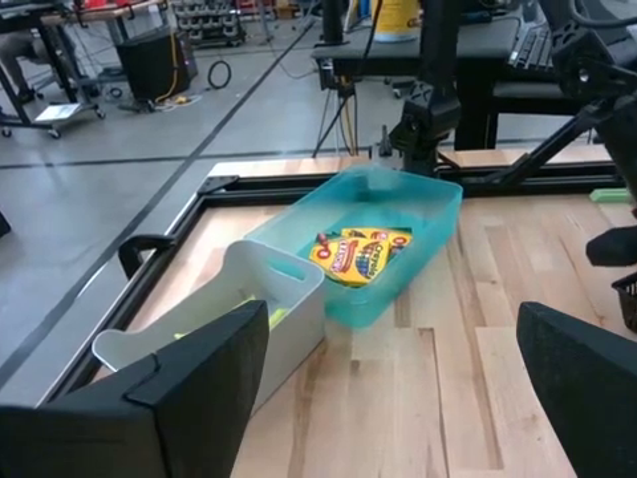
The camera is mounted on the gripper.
jaw tip to the grey bin located at (263, 272) distance: 41.4 centimeters
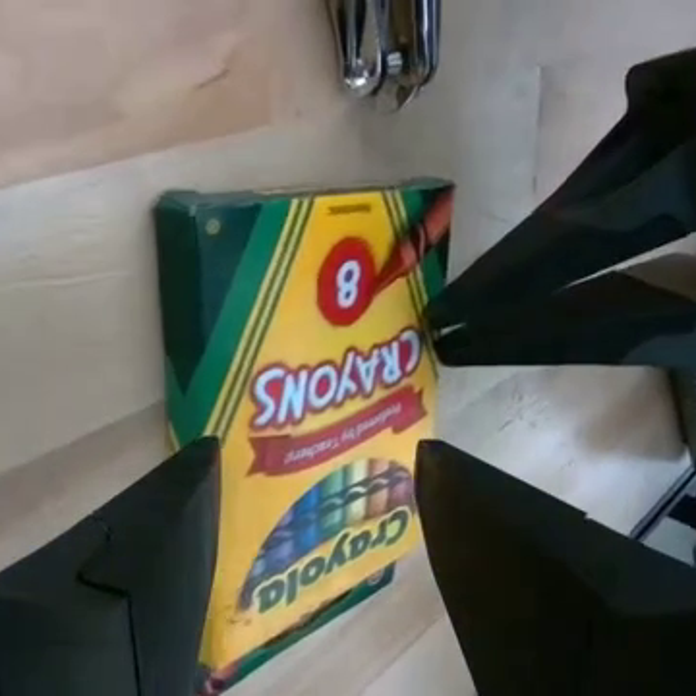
jaw tip to the yellow crayon pack located at (302, 273) distance: 3.4 centimeters
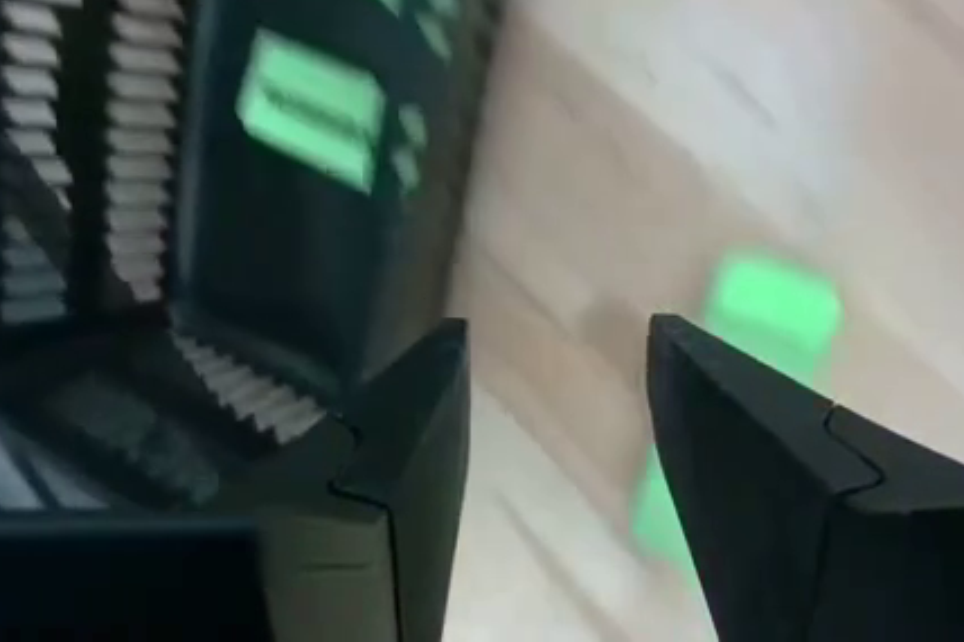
jaw tip to the green block located at (309, 100) distance: 8.5 centimeters
